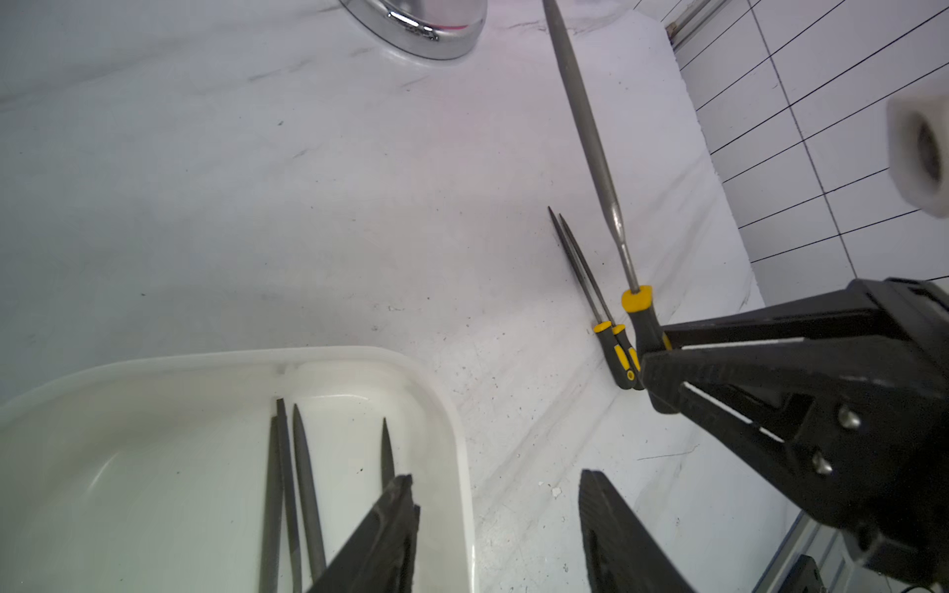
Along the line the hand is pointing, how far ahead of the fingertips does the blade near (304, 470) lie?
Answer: That'd be 6cm.
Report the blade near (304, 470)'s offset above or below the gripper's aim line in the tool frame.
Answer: Shift 7cm down.
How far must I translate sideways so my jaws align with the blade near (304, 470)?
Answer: Something like 10cm left.
